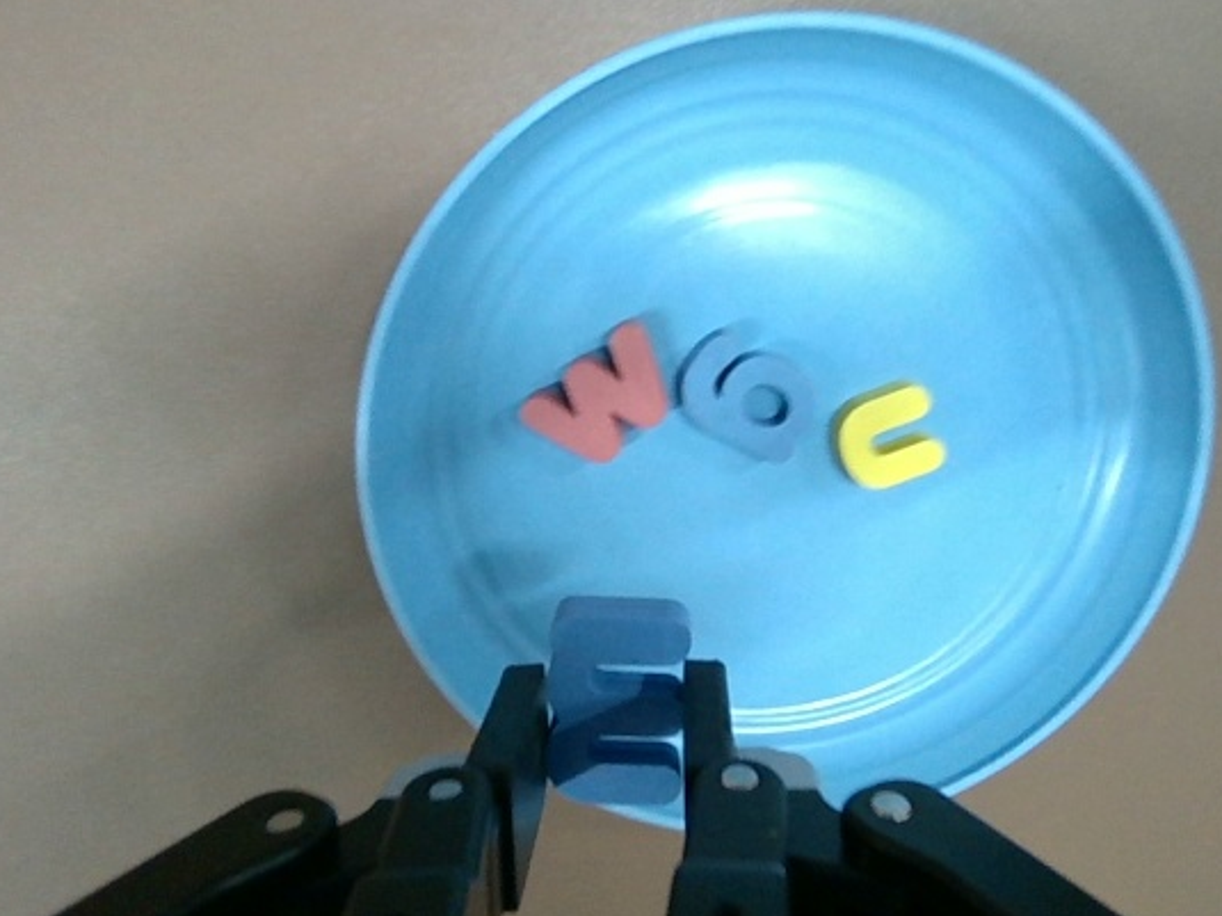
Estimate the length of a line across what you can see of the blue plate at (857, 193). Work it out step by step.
Actual span ≈ 19.0 cm
Edge pixels: (384, 303), (1202, 485)
Span in the image = √((1202 − 384)² + (485 − 303)²) = 838 px
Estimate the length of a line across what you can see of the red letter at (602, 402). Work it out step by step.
Actual span ≈ 3.0 cm
Edge pixels: (556, 440), (654, 361)
Span in the image = √((654 − 556)² + (440 − 361)²) = 126 px
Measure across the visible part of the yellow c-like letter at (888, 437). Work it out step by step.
Actual span ≈ 2.4 cm
Edge pixels: (873, 392), (903, 481)
Span in the image = √((903 − 873)² + (481 − 392)²) = 94 px
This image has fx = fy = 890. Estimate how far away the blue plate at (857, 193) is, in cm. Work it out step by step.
Distance = focal length × actual span ÷ span in the image = 890 × 19.0 ÷ 838 = 20.2 cm
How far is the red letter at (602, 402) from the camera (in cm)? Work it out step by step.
Distance = focal length × actual span ÷ span in the image = 890 × 3.0 ÷ 126 = 21.2 cm
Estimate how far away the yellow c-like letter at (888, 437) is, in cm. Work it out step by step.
Distance = focal length × actual span ÷ span in the image = 890 × 2.4 ÷ 94 = 22.7 cm
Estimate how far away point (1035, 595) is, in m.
0.23
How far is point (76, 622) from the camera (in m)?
0.23
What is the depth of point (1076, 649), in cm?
22.3
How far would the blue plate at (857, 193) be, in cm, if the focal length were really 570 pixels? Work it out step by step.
Distance = focal length × actual span ÷ span in the image = 570 × 19.0 ÷ 838 = 12.9 cm
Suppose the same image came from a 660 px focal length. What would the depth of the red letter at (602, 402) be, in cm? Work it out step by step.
Distance = focal length × actual span ÷ span in the image = 660 × 3.0 ÷ 126 = 15.7 cm
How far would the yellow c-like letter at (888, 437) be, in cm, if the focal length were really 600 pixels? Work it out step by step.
Distance = focal length × actual span ÷ span in the image = 600 × 2.4 ÷ 94 = 15.3 cm
